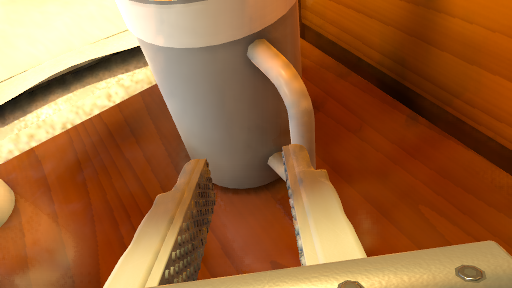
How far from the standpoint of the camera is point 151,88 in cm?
46.4

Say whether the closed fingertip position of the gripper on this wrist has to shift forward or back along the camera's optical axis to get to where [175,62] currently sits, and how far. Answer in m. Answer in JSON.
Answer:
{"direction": "forward", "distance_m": 0.051}

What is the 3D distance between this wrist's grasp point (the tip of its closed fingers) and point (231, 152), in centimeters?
11.6

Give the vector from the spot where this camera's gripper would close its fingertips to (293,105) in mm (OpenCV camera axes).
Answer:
(26, -37, 27)

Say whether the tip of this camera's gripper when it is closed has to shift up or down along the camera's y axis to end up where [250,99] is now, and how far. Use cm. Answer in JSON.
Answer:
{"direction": "up", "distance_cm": 4.6}

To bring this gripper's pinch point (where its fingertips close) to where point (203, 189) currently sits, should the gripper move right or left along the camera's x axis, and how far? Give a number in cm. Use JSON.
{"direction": "left", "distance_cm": 1.9}

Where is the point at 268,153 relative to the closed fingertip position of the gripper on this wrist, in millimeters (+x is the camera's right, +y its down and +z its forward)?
(14, -7, 126)

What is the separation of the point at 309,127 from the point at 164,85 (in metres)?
0.113

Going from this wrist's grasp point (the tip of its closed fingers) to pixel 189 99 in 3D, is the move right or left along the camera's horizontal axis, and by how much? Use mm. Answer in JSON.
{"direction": "left", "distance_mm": 43}

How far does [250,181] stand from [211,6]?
17.3 centimetres

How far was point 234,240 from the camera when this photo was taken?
0.316 m

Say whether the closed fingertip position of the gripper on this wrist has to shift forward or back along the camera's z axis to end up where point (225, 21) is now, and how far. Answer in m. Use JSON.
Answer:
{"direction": "forward", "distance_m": 0.023}

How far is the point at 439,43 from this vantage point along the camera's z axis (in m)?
0.330

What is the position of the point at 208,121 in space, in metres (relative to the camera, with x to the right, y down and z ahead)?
(-0.035, -0.017, 0.274)

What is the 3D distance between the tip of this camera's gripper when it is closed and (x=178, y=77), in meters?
0.098

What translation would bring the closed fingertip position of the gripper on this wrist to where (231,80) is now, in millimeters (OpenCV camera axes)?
(-12, -57, 58)

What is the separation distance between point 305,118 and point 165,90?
0.113 metres

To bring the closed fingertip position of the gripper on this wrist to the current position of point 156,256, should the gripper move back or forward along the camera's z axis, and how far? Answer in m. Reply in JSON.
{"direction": "back", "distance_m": 0.081}

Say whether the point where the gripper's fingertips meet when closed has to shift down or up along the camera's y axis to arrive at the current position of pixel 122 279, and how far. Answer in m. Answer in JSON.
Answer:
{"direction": "down", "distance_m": 0.020}

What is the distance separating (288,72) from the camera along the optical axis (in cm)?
21.0
